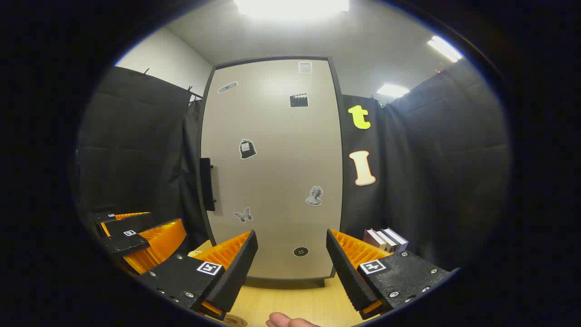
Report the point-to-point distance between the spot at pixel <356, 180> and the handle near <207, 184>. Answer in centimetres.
About 111.2 centimetres, straight-line.
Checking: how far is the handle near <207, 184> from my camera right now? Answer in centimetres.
Roughly 30.4 centimetres.
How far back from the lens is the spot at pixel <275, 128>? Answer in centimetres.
Its depth is about 32.8 centimetres.
